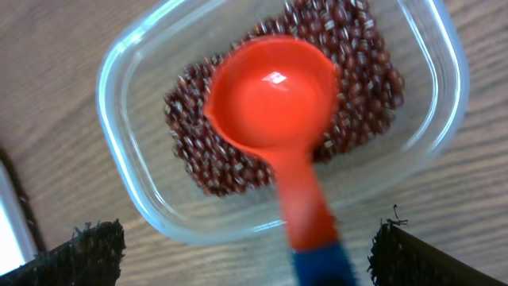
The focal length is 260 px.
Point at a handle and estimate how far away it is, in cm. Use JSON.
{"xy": [313, 233], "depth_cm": 10.2}
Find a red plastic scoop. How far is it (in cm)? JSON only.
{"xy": [271, 107], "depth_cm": 15.0}
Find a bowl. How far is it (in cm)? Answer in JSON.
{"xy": [187, 30], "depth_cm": 19.8}
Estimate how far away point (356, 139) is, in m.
0.141
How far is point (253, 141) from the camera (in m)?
0.145
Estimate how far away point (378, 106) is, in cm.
13.2
